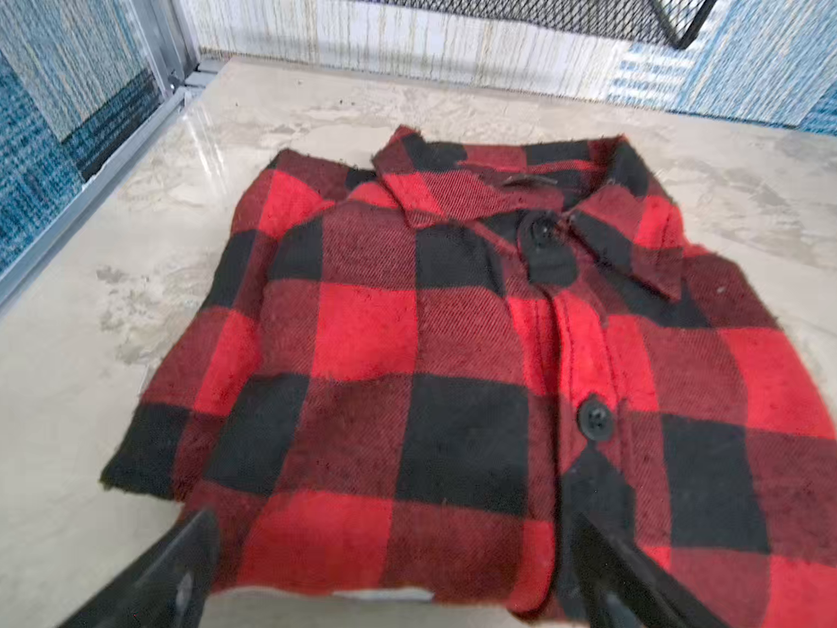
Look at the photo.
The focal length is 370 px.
Quick one: is the cloth under 10 centimeters wide? (yes/no) Answer: No
Tell me the distance between the camera and the cloth. Answer: 13.0 centimeters
